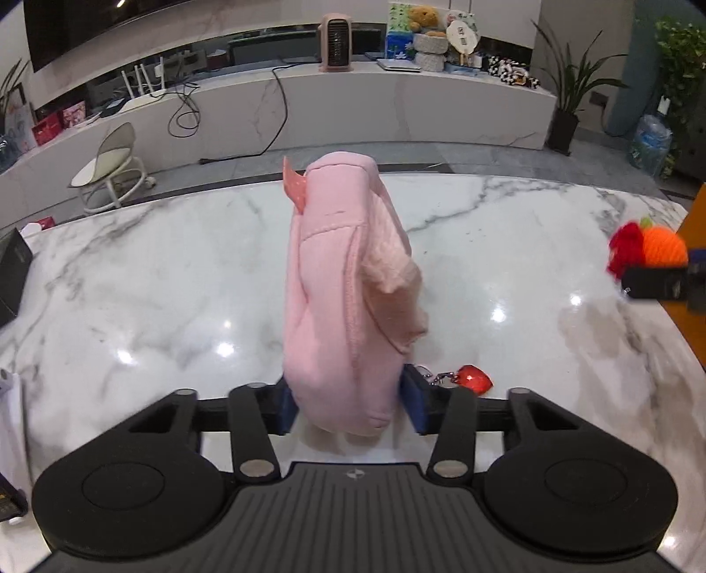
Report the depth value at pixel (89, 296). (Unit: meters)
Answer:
The estimated depth of pixel (89, 296) from the camera is 0.202 meters.
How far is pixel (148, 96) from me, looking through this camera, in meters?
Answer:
The camera is separated from pixel (148, 96) by 0.963 meters.
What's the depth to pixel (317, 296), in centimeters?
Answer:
The camera is separated from pixel (317, 296) by 10.1 centimeters.
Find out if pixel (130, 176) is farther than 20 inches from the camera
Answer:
yes
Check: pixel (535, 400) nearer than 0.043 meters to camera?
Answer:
no
